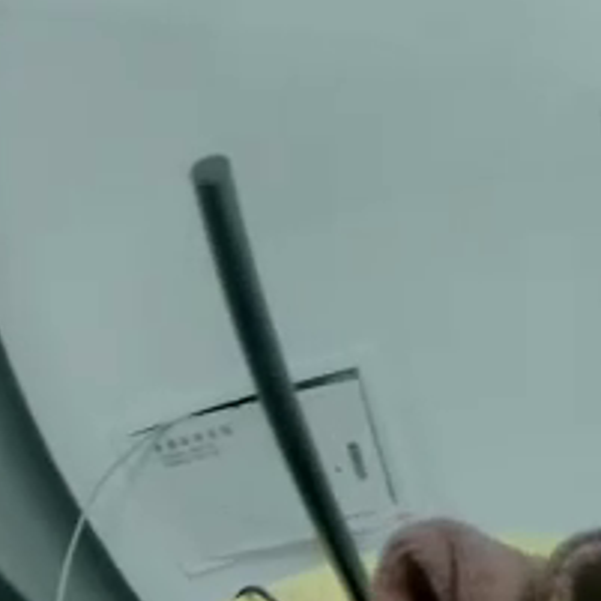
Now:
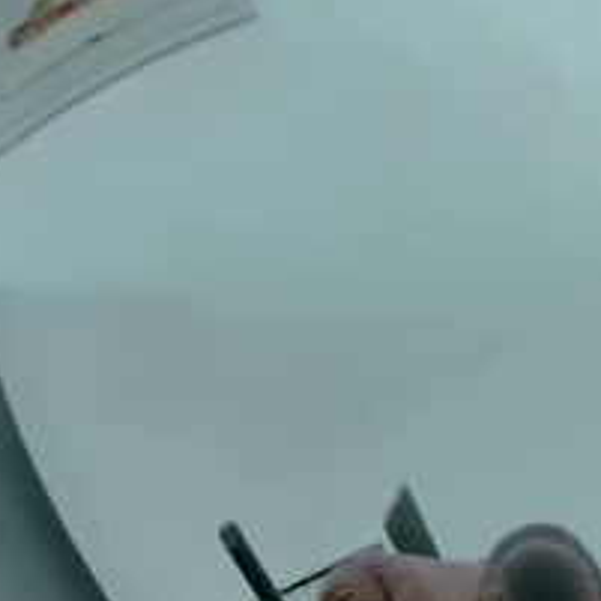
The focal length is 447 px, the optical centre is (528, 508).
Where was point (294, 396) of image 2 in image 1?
[294, 166]
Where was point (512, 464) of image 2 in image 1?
[530, 313]
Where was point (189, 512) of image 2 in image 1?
[132, 289]
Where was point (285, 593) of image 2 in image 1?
[230, 407]
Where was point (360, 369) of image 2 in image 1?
[383, 152]
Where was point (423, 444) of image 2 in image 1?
[434, 260]
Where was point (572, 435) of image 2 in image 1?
out of view
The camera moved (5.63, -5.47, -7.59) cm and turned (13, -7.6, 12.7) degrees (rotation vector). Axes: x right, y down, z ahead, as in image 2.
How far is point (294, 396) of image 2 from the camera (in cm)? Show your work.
In image 1: (294, 166)
Lens distortion: too large to triangulate
Estimated depth ≈ 52.2 cm
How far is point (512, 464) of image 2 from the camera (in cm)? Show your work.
In image 1: (530, 313)
Lens distortion: too large to triangulate
Estimated depth ≈ 62.5 cm
